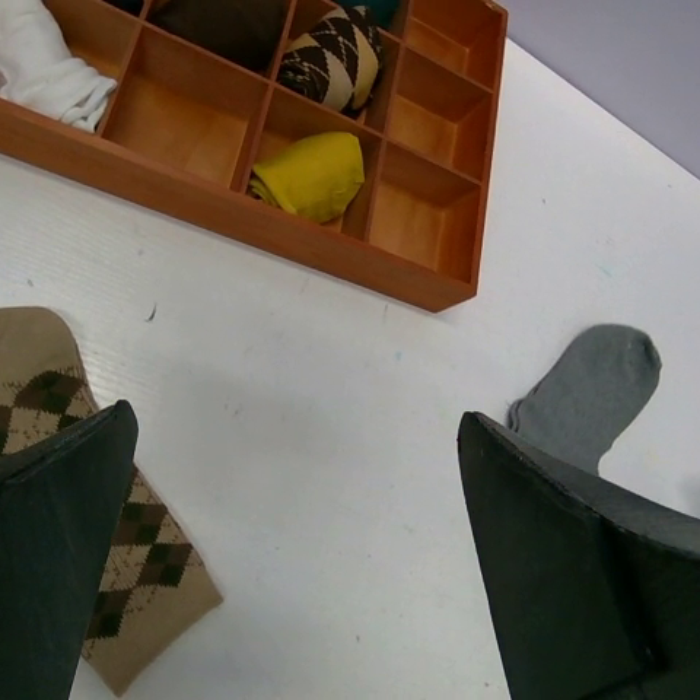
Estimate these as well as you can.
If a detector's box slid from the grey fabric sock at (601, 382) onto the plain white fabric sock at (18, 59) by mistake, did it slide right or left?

Left

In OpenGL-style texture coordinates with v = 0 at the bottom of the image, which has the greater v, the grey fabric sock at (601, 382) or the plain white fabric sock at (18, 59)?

The plain white fabric sock

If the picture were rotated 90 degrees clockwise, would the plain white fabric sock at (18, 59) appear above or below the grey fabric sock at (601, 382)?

Above

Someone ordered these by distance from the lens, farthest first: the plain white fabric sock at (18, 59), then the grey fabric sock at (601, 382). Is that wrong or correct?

Wrong

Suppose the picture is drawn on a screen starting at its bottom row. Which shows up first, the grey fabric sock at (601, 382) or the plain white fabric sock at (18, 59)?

The grey fabric sock

